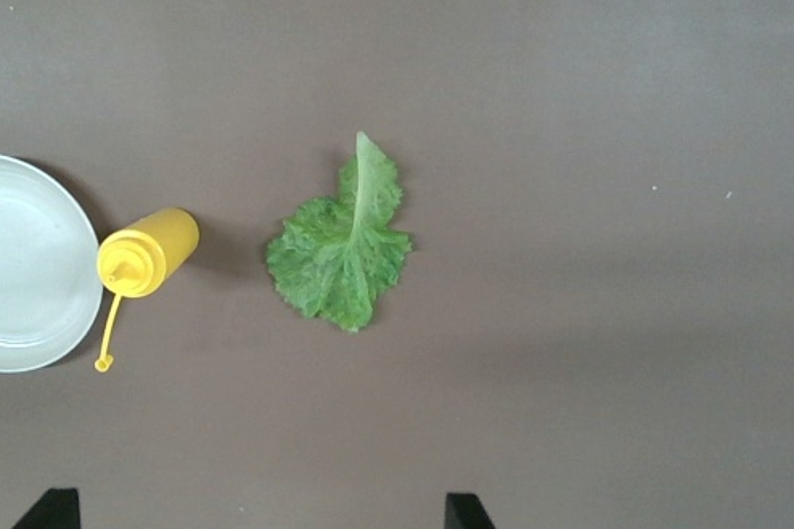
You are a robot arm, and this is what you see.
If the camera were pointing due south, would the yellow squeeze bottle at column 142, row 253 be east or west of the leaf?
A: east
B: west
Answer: A
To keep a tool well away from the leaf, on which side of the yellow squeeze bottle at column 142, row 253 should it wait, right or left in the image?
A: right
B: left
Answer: B
